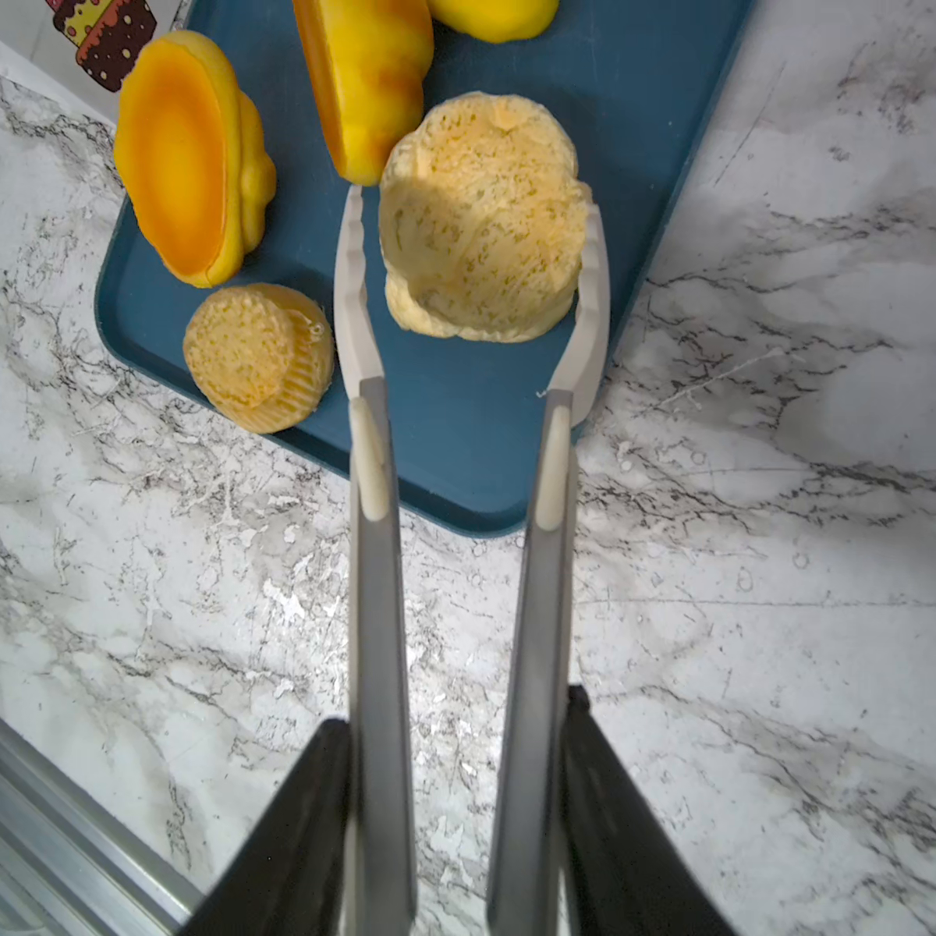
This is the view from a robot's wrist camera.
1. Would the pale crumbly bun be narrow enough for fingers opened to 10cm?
Yes.
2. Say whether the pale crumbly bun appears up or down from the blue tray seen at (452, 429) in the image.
Up.
